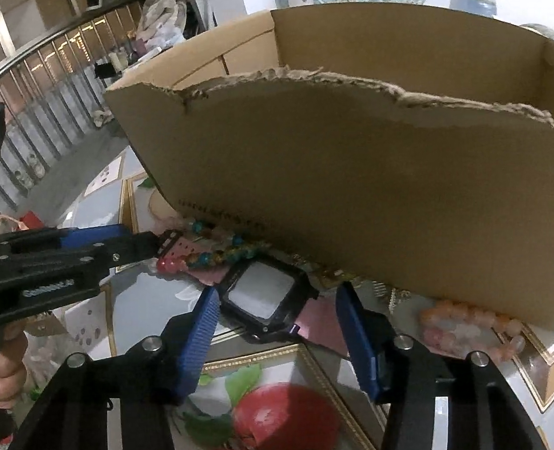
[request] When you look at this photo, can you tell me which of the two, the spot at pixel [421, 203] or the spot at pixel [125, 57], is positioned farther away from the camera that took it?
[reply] the spot at pixel [125, 57]
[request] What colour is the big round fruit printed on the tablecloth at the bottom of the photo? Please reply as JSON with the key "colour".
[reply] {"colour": "red"}
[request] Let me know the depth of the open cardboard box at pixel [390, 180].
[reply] 8.7cm
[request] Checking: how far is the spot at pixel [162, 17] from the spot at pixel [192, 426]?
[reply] 219.7cm
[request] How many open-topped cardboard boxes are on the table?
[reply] There is one open-topped cardboard box.
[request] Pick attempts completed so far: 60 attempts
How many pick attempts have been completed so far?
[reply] 60 attempts
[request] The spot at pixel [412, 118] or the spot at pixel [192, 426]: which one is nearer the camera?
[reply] the spot at pixel [412, 118]
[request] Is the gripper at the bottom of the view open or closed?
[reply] The gripper is open, with a gap between its two fingers.
